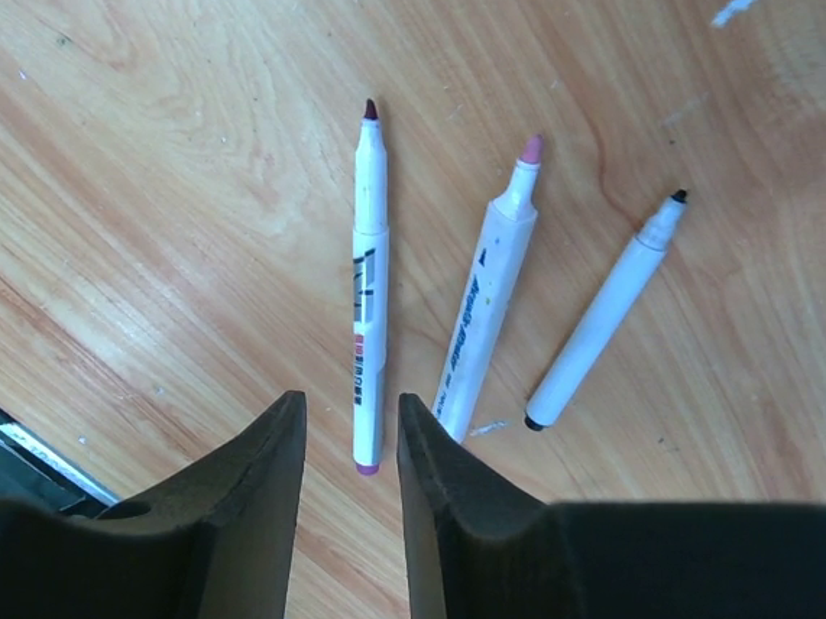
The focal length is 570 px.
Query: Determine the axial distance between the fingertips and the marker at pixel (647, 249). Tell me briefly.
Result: Approximately 0.025 meters.
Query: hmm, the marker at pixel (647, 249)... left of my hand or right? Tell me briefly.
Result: right
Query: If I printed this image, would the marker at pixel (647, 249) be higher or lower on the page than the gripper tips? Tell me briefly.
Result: In the image, the marker at pixel (647, 249) appears higher than the gripper tips.
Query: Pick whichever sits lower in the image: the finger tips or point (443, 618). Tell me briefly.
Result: In the image, point (443, 618) appears lower than the finger tips.
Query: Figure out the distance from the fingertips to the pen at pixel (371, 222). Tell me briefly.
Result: 0.049 meters in a straight line.
